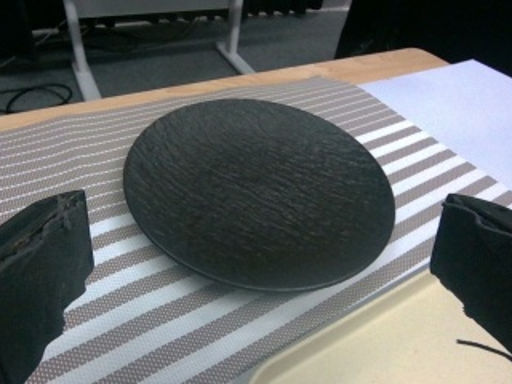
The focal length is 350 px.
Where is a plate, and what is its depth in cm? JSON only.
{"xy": [242, 160], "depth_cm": 30.0}
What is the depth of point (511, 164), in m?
0.361
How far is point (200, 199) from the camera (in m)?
0.263
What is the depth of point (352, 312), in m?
0.206
